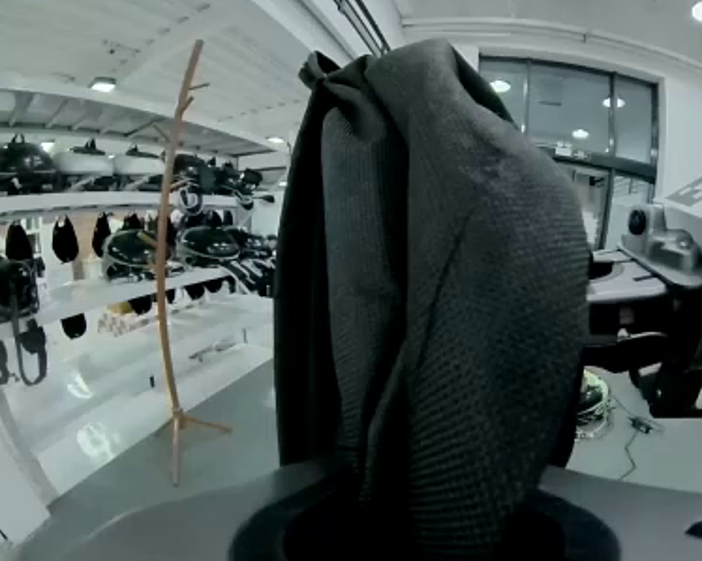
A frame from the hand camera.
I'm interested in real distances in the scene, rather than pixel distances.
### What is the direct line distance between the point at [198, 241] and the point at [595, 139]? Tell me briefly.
Around 6.18 metres.

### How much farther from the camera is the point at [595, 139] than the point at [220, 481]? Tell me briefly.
My estimate is 2.71 metres.

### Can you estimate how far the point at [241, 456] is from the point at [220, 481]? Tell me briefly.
Approximately 0.16 metres.

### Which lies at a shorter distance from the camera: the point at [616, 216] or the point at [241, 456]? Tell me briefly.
The point at [241, 456] is nearer the lens.

